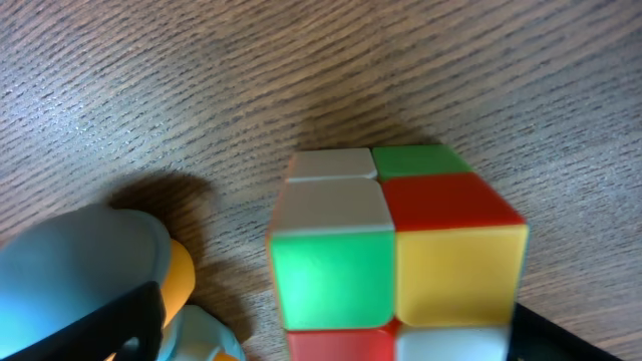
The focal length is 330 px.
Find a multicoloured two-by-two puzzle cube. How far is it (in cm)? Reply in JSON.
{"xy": [397, 249], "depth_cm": 6.3}
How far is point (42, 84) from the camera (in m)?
0.10
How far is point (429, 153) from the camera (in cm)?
9.8
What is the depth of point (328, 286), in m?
0.07
